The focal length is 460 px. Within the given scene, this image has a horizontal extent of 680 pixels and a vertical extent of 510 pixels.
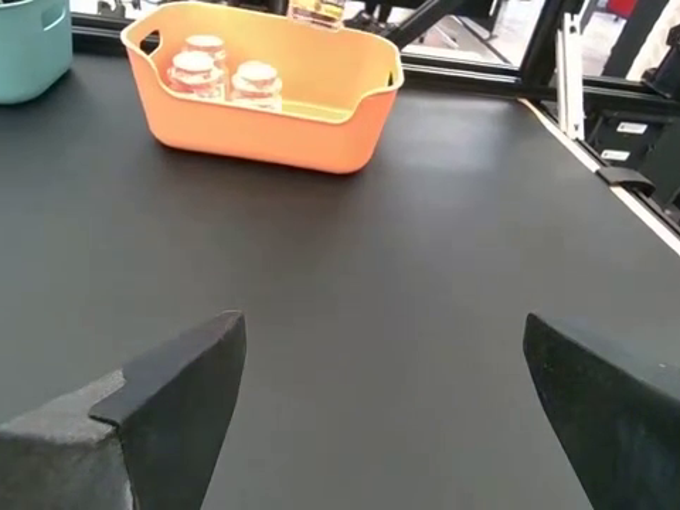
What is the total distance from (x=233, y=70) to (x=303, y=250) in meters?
0.236

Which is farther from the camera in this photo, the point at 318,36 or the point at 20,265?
the point at 318,36

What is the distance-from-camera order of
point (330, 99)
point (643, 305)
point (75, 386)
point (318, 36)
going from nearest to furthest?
point (75, 386)
point (643, 305)
point (318, 36)
point (330, 99)

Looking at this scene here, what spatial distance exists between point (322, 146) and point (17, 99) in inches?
10.20

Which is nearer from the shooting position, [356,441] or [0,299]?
[356,441]

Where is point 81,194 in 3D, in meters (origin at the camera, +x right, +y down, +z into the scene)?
(-0.176, -0.041, 0.311)

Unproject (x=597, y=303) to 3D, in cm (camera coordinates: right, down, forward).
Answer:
(17.6, 3.3, 31.1)

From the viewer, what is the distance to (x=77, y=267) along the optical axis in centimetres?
26.2

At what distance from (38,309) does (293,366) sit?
13.5 cm

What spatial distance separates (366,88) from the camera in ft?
1.451

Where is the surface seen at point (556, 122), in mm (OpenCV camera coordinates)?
(264, -162, 557)

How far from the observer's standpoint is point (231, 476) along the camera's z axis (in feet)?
0.620

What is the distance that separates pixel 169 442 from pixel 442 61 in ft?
2.031

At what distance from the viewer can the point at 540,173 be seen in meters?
0.447

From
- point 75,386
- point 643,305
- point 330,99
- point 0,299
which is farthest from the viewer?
point 330,99

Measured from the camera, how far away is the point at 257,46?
0.432m

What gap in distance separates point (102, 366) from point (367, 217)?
0.662 ft

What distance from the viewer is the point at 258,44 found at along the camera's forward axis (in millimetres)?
431

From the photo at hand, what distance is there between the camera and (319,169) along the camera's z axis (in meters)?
0.373

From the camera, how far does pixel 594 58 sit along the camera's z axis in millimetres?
3088

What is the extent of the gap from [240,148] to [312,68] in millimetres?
137

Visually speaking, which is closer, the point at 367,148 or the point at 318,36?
the point at 367,148

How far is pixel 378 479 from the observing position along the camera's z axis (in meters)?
0.198
